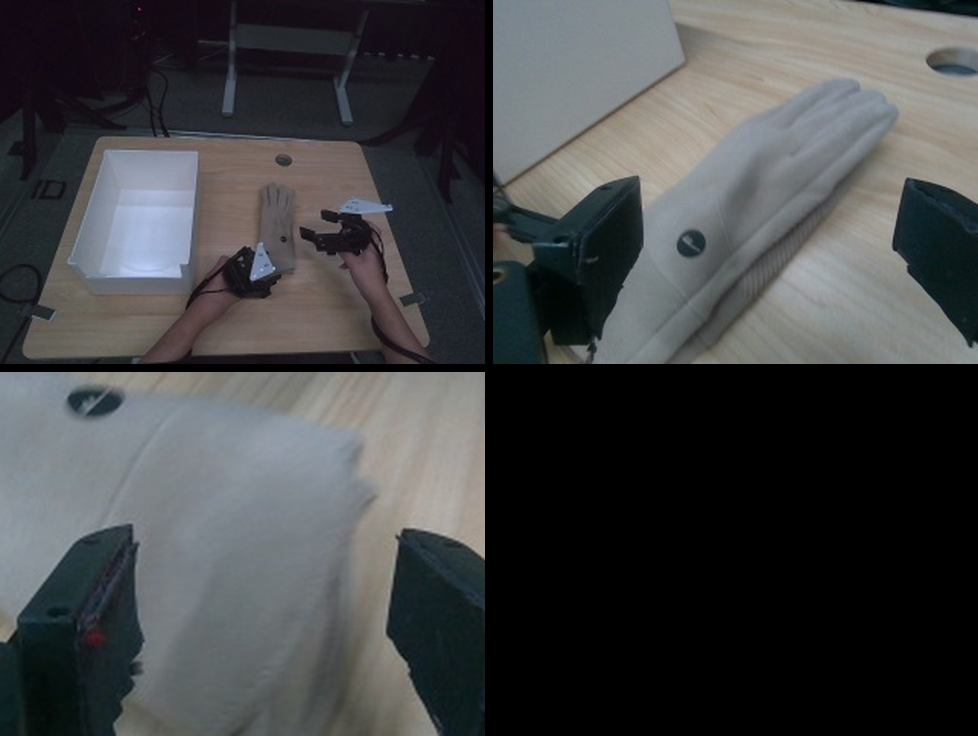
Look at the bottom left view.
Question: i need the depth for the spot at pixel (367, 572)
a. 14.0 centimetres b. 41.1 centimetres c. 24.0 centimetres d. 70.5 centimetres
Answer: a

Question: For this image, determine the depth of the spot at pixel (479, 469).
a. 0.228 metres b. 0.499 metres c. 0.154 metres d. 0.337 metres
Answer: c

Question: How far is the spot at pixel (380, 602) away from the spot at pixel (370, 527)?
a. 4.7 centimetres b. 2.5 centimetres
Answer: b

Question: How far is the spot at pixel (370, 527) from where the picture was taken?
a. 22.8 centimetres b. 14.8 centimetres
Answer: b

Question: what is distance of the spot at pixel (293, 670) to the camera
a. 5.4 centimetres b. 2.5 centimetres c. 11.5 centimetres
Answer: c

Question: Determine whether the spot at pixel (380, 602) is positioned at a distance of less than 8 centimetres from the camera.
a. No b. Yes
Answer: a

